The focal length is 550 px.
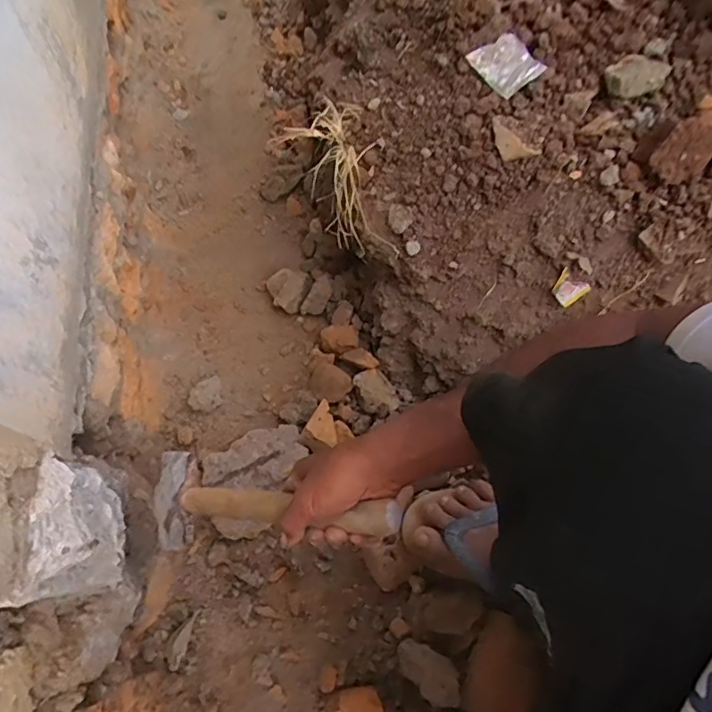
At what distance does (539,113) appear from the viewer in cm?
61.6

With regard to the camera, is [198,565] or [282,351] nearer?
[198,565]

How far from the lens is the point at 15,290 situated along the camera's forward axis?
44.8cm

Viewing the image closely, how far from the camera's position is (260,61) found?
41.56 inches

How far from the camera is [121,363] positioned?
66.5 cm

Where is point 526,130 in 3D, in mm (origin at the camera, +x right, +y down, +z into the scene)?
(190, -251, 612)

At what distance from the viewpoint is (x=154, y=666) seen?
0.647m

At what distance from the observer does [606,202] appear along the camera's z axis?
22.71 inches

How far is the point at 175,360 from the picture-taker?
797 mm

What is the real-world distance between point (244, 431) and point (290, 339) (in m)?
0.153

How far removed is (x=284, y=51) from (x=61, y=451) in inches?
34.68

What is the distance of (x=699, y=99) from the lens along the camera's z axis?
60.4 cm

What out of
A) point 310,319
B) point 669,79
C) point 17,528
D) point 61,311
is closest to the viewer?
point 17,528

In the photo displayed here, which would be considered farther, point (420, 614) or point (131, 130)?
point (131, 130)

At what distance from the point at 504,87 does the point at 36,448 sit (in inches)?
23.74

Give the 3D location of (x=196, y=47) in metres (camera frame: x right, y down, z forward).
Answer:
(-0.309, -0.598, 1.066)

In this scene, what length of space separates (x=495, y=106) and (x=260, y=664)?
71.4cm

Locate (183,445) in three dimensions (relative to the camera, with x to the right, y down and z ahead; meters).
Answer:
(-0.235, 0.122, 0.749)

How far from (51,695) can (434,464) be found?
0.384 meters

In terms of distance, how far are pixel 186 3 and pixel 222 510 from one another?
1043 millimetres

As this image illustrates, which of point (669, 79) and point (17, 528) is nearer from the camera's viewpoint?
point (17, 528)

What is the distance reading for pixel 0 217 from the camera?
43.4 centimetres

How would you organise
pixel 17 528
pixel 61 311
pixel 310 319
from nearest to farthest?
pixel 17 528, pixel 61 311, pixel 310 319
